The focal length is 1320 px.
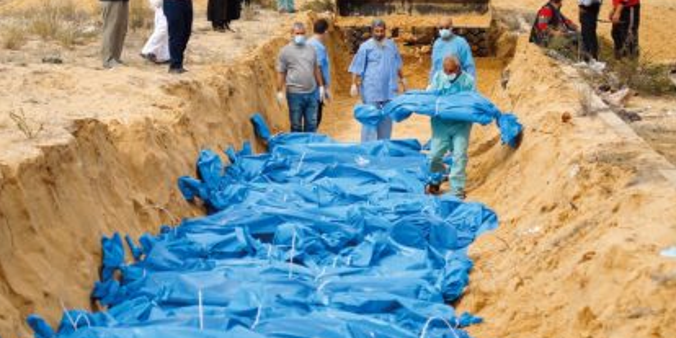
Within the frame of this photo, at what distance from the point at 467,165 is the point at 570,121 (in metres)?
2.46

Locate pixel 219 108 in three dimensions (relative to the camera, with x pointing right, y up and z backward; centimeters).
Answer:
(-133, 68, -1479)

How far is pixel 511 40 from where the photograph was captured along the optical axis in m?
22.2

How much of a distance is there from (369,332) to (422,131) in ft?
33.2

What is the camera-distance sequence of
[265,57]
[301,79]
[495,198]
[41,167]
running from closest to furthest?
[41,167] → [495,198] → [301,79] → [265,57]

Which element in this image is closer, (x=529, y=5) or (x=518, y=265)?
(x=518, y=265)

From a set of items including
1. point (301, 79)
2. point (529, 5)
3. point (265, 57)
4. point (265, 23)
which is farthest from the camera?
point (529, 5)

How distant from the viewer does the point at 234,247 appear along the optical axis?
10.5 metres

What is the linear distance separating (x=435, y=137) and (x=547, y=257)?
13.9ft

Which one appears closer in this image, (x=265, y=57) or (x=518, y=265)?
(x=518, y=265)

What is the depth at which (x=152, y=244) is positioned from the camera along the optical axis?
10.2m

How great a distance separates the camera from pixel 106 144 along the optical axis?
10961 mm

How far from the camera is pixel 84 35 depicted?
1994cm

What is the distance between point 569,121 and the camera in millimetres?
12467

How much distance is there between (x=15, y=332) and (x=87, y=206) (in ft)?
7.53

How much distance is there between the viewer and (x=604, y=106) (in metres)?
13.4

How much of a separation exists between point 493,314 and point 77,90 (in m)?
6.06

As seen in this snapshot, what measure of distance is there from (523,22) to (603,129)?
46.0 ft

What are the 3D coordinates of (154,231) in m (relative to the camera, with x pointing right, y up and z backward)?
(-1.52, -0.51, -10.86)

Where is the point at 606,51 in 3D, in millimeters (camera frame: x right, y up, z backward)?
(4180, 1830, -20486)

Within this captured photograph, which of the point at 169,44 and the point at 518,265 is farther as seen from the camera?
the point at 169,44

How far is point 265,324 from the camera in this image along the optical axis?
8169 mm

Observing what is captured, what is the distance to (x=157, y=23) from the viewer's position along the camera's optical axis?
1663cm
